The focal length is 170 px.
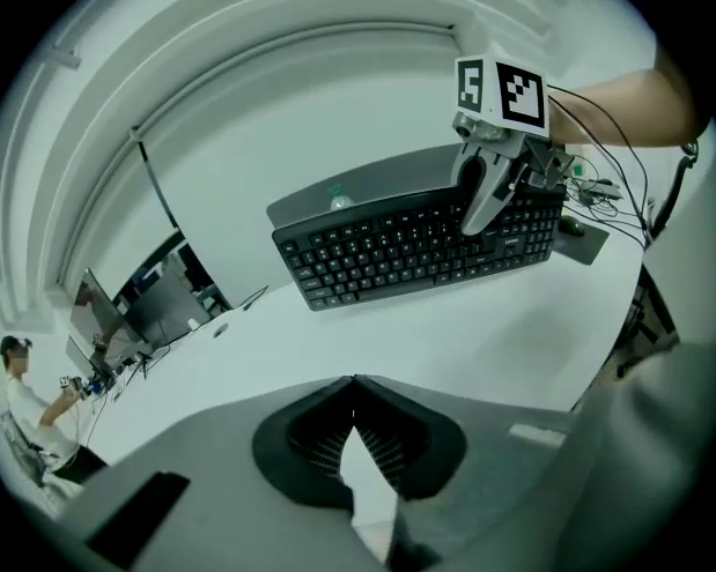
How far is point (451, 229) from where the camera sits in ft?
0.675

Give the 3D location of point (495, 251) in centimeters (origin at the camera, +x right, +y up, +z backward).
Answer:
(20.4, 5.2, -21.8)

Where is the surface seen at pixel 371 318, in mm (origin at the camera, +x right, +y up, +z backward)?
(25, -58, -305)

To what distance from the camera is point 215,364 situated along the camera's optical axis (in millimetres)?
335

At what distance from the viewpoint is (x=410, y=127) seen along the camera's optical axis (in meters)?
0.631

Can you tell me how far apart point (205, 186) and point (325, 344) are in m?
0.869

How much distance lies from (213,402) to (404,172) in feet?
2.485

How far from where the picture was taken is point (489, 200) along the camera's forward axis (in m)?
0.148

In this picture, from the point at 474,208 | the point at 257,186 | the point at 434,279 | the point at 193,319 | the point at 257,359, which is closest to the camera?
the point at 474,208

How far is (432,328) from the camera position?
24.1cm

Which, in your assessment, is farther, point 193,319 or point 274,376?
point 193,319

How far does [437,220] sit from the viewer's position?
0.661ft

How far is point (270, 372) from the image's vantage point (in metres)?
0.271

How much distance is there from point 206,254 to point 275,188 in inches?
18.66

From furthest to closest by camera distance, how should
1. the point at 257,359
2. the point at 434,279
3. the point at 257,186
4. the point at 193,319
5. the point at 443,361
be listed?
the point at 257,186
the point at 193,319
the point at 257,359
the point at 434,279
the point at 443,361

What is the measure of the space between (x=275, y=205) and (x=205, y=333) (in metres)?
0.513

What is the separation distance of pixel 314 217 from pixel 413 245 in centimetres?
13.2

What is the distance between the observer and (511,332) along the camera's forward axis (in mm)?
183

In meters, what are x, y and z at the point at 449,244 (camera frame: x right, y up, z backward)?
(0.122, 0.056, -0.215)

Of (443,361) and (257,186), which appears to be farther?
(257,186)

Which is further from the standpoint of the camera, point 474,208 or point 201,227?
point 201,227

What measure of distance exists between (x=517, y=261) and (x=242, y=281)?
40.06 inches

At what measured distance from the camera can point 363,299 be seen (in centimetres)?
26.3
